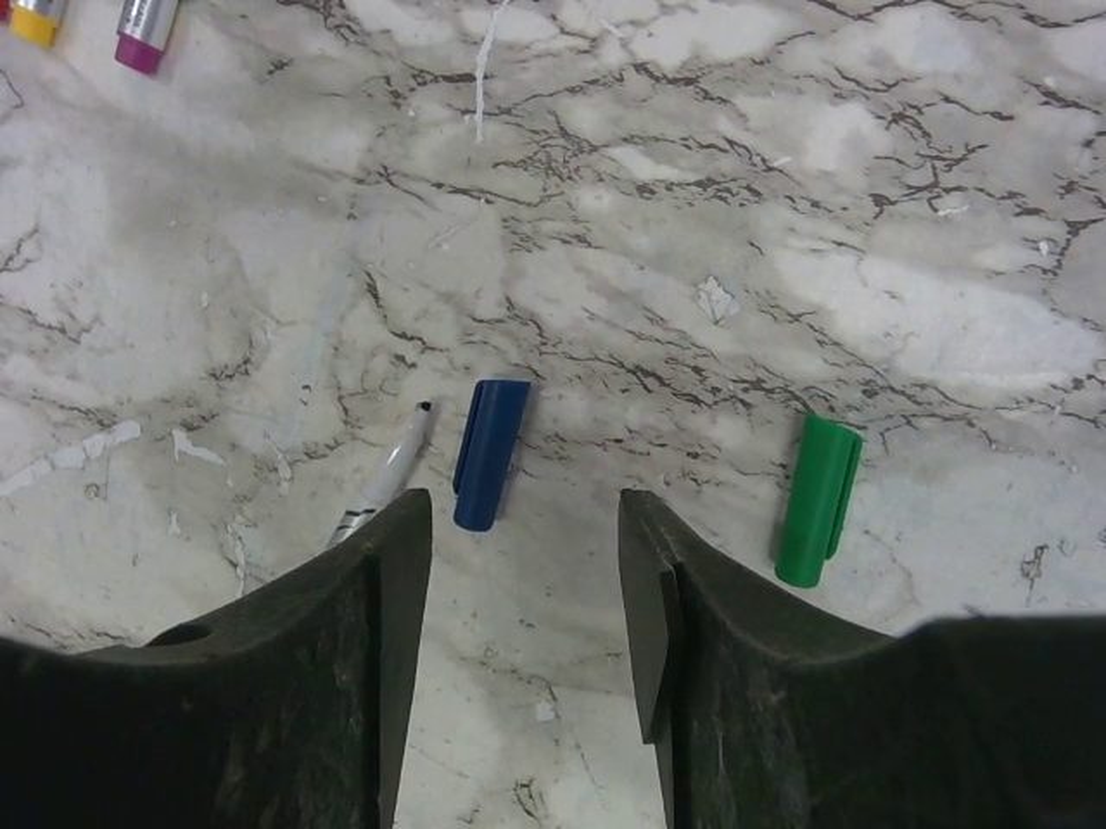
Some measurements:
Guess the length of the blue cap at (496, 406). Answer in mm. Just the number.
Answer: 40
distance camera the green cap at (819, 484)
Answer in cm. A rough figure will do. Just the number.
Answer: 16
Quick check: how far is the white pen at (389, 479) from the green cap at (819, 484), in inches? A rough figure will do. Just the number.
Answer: 4
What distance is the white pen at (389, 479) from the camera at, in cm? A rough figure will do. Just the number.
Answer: 19
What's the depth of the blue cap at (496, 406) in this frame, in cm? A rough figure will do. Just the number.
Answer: 17
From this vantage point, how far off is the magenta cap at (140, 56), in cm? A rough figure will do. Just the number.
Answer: 18
